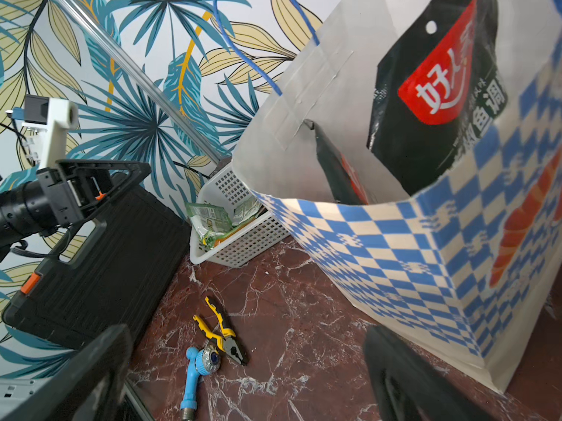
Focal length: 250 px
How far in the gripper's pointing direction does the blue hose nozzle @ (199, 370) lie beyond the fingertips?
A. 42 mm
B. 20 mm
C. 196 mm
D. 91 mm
C
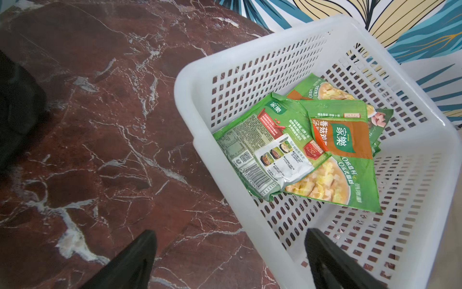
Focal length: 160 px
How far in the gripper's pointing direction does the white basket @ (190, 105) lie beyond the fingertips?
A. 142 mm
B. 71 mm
B
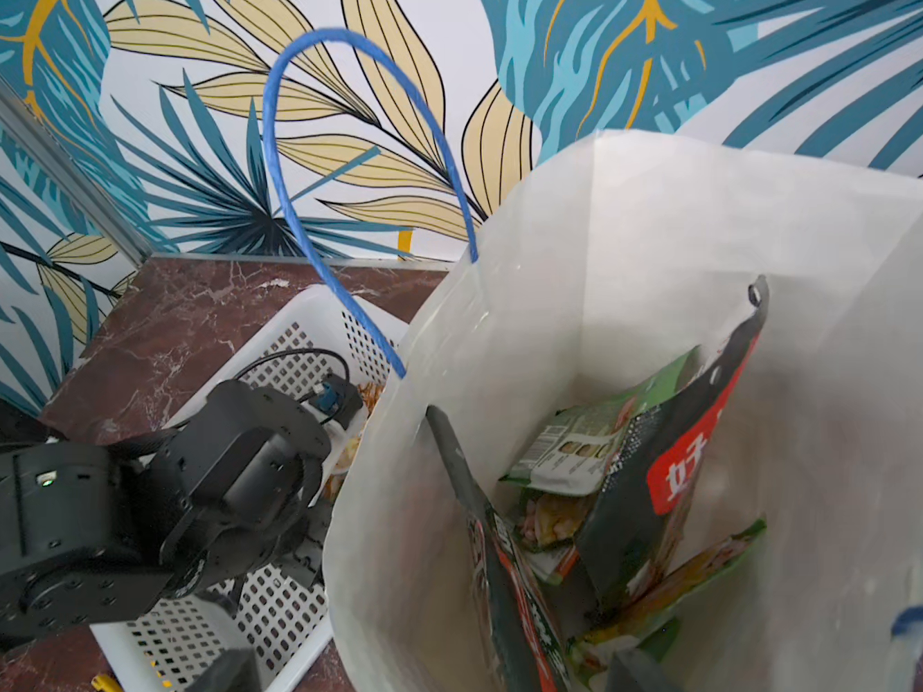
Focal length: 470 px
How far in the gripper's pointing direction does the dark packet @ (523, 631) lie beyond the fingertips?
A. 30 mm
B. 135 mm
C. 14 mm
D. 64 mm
D
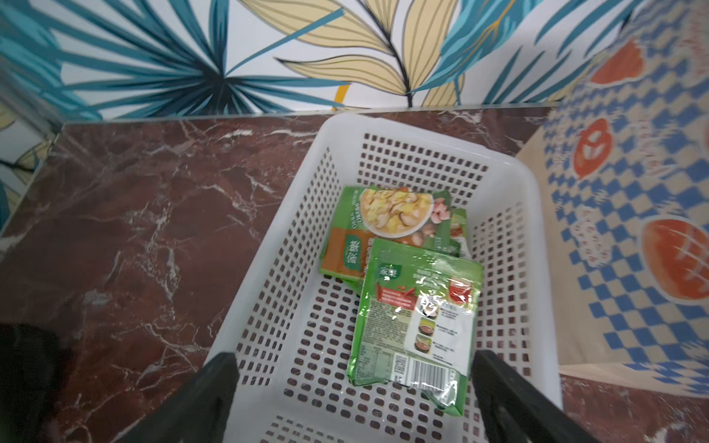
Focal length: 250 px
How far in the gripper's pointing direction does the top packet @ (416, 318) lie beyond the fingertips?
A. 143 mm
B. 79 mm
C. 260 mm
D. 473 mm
A
